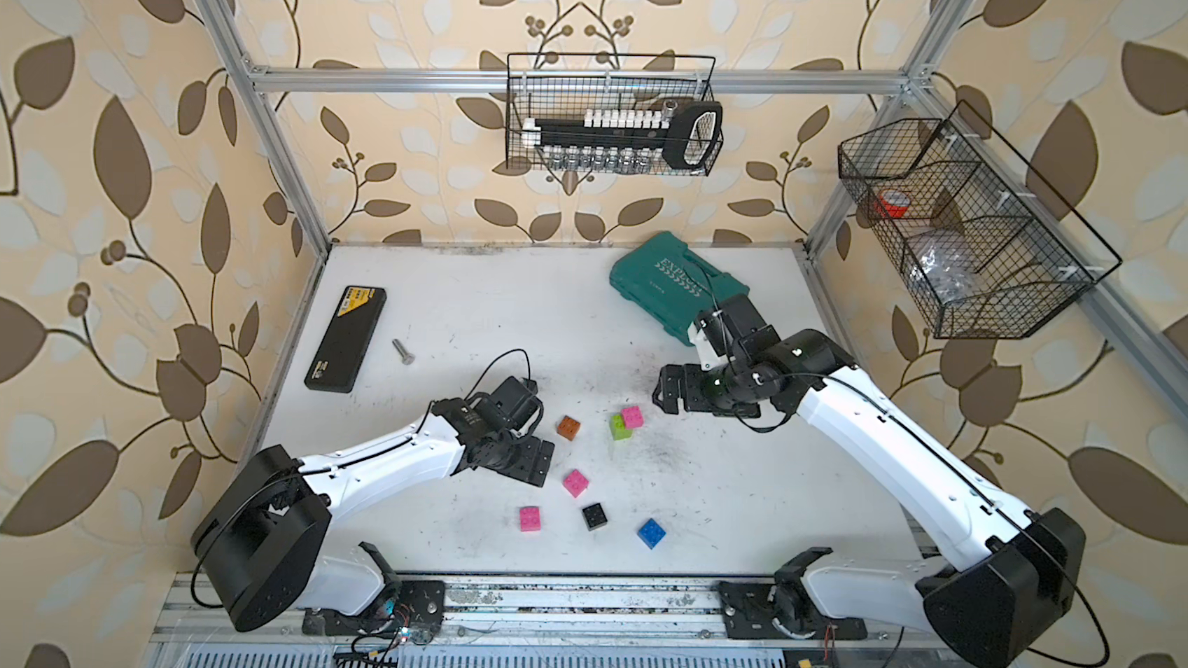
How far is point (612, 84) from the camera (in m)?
0.92
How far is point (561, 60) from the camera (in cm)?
91.8
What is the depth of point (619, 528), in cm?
83.6
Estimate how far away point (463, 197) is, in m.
1.16
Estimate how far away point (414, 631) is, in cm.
73.1
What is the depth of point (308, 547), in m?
0.42
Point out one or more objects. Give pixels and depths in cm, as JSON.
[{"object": "clear plastic bag", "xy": [946, 269], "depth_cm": 71.0}, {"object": "black socket holder tool", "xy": [689, 136], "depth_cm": 85.6}, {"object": "red tape roll", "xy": [892, 202], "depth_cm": 81.6}, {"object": "dark blue lego brick", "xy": [650, 533], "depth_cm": 81.3}, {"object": "black lego brick", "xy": [594, 515], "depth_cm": 82.5}, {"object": "lower left pink lego brick", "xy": [530, 517], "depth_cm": 82.3}]
